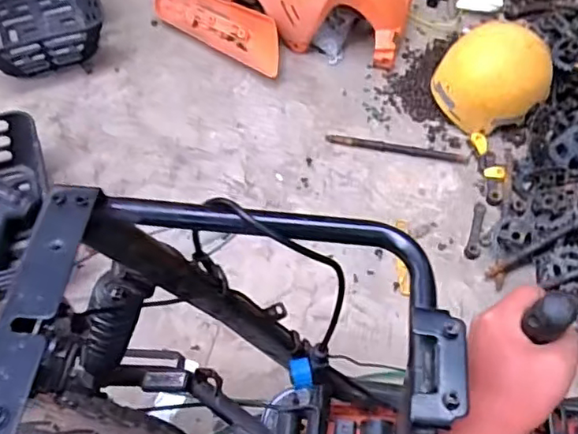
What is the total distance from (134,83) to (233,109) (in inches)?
9.48

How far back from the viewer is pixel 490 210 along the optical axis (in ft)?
3.782

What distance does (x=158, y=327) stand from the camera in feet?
3.324

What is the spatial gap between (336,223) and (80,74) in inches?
42.90

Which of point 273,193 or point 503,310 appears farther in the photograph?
point 273,193

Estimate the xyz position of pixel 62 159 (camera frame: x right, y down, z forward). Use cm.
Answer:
(-44.5, -11.0, 119.8)

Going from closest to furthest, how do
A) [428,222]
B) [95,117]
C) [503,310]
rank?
[503,310]
[428,222]
[95,117]

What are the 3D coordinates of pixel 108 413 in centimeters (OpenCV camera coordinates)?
(-18.4, 20.3, 59.8)

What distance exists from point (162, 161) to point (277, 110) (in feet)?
0.895

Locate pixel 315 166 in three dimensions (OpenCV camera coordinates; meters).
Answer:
(0.060, -0.104, 1.215)

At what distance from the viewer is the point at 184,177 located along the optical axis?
1181 mm

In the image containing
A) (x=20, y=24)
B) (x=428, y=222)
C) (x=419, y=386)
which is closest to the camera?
(x=419, y=386)

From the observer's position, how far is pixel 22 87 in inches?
51.21

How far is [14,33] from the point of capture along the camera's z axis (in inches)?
55.71

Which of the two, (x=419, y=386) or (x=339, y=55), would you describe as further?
(x=339, y=55)

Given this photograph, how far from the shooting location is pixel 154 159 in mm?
1199

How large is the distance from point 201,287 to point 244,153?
74.8 centimetres

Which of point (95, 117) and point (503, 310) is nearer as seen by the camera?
point (503, 310)

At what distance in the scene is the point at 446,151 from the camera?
1.231 meters

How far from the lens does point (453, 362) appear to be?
1.096ft

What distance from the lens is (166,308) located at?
1.017m

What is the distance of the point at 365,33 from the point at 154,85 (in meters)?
0.509

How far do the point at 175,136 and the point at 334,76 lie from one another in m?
0.382
